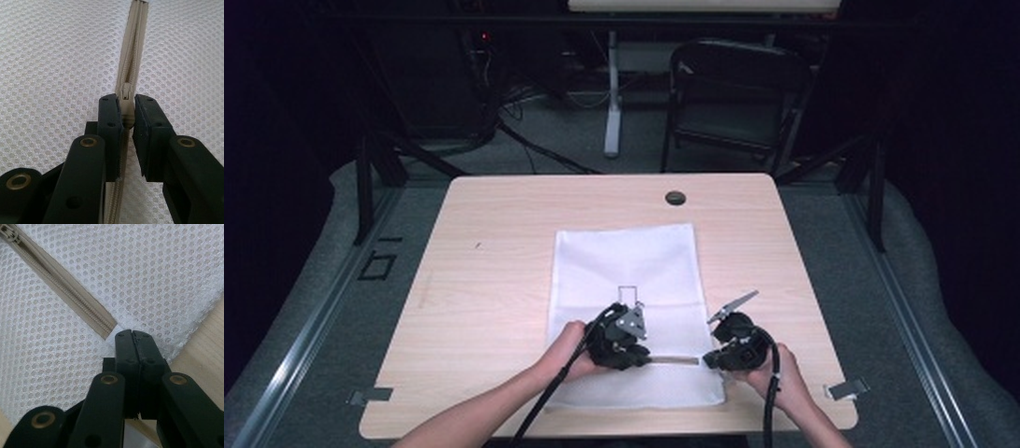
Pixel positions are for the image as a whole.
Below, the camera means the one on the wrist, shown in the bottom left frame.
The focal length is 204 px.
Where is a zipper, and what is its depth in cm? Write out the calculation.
Pixel: (57, 275)
Endpoints: (46, 282), (62, 267)
Size in pixels = √((62 - 46)² + (282 - 267)²) = 22 px
Real size ≈ 1.4 cm
Distance = focal length × real size / size in pixels = 204 × 1.4 / 22 = 13.0 cm
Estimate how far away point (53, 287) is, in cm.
12.7
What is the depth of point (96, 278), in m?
0.122
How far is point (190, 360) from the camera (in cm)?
10.9
